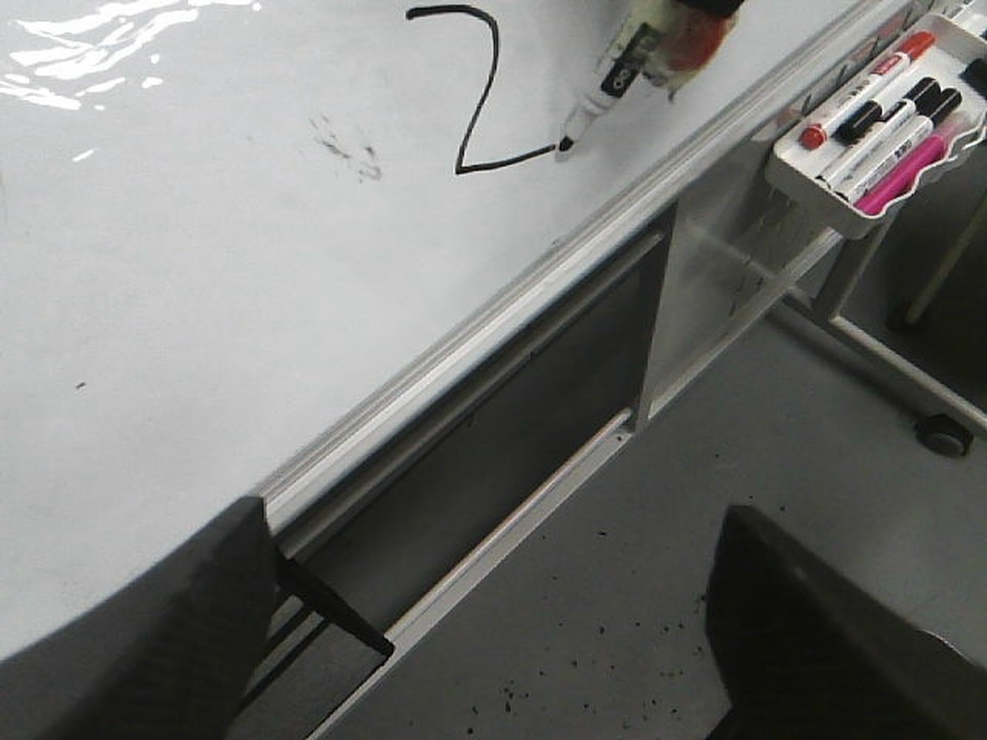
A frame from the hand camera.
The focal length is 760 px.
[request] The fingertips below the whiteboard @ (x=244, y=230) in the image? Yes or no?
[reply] Yes
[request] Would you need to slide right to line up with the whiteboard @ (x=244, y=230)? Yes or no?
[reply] No
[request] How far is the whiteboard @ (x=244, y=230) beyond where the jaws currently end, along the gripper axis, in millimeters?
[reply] 154
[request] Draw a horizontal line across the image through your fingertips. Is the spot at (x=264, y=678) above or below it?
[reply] Below
